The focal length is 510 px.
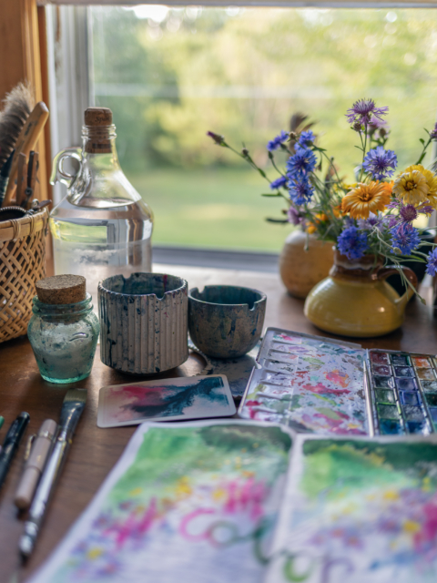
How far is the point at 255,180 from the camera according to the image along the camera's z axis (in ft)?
9.88

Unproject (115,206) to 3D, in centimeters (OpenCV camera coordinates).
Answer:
(-15, -13, 76)

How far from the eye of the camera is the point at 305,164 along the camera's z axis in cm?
69

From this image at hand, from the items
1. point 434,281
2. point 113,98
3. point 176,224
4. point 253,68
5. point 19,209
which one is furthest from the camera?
point 176,224

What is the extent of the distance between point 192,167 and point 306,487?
8.28ft

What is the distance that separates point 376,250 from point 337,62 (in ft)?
3.12

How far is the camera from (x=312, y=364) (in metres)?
0.65

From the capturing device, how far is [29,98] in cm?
79

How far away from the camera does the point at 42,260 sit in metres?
0.74

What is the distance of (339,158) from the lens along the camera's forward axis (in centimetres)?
144

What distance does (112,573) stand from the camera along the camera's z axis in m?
0.34

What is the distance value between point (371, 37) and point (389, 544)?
4.10 ft

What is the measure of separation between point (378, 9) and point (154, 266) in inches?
30.7

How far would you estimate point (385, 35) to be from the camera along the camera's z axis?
124 centimetres

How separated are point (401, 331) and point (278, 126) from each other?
117 cm

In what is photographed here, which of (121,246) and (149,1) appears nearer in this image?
(121,246)

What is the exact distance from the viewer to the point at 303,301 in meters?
0.97

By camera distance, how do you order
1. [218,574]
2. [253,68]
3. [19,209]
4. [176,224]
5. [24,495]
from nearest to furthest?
[218,574] → [24,495] → [19,209] → [253,68] → [176,224]

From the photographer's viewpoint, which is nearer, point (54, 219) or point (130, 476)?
point (130, 476)

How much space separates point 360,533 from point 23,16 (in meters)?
1.12

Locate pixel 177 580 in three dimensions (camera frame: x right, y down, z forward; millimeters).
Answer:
(-28, 193, 341)

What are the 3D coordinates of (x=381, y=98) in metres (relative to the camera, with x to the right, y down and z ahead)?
(0.44, -0.52, 1.37)
